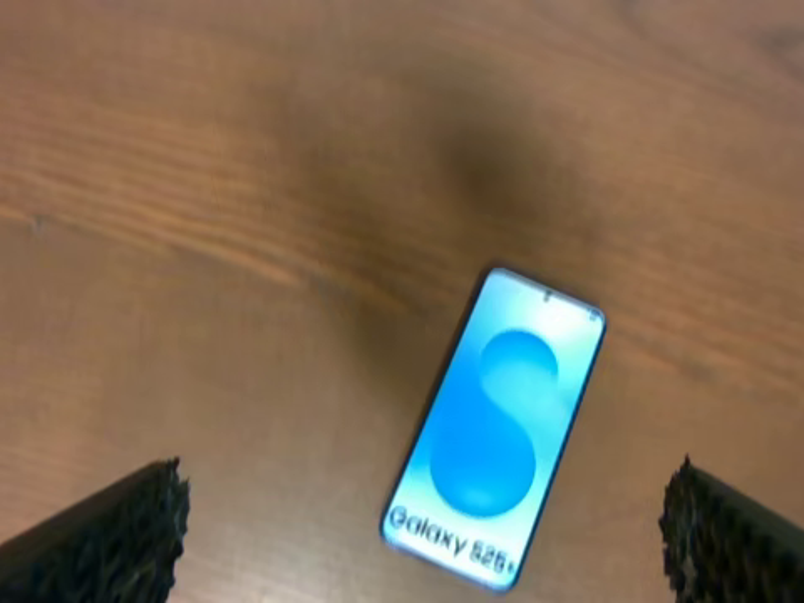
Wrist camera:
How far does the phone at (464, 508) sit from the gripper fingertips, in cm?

About 19.4 cm.

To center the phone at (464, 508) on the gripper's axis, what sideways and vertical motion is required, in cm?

Right by 1.8 cm, down by 14.3 cm.

